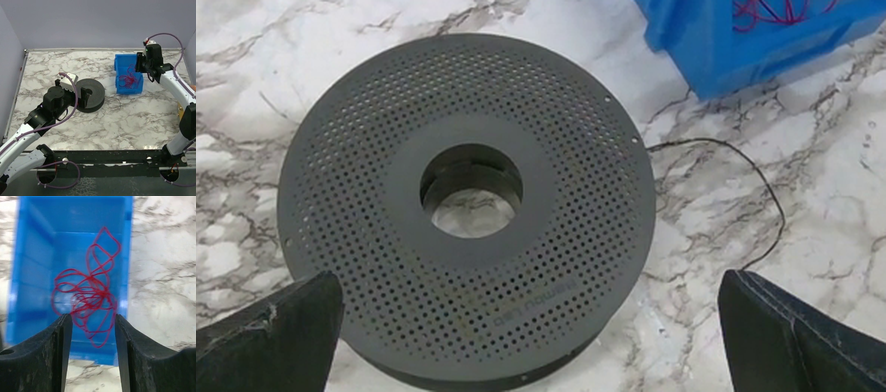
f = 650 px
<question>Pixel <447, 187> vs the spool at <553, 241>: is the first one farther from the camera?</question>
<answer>Yes.</answer>
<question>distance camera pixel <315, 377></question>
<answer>Maybe 13.3 cm.</answer>
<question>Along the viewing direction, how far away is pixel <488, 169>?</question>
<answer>The depth is 38.9 cm.</answer>
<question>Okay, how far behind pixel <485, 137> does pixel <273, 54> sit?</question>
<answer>8.7 cm more distance.</answer>
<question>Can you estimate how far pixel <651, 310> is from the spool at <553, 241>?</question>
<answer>About 9.5 cm, straight-line.</answer>
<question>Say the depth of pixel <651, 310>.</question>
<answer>About 39.5 cm from the camera.</answer>
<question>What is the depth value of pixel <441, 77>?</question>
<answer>Estimated at 37.2 cm.</answer>
